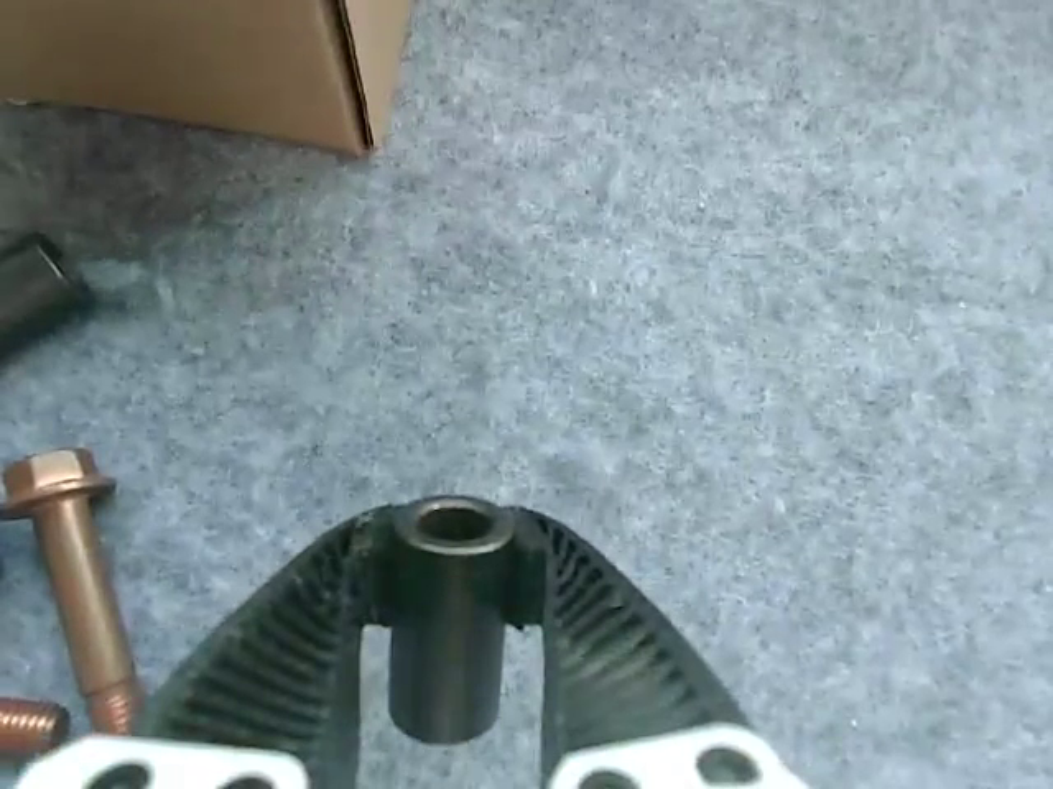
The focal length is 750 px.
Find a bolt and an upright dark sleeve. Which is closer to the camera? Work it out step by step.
Bolt: at (74, 576), depth ≈ 13.6 cm
Upright dark sleeve: at (443, 632), depth ≈ 10.8 cm
Compare the depths: 10.8 < 13.6
Answer: upright dark sleeve
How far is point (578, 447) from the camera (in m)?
0.16
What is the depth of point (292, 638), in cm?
9.2
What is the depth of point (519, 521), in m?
0.12
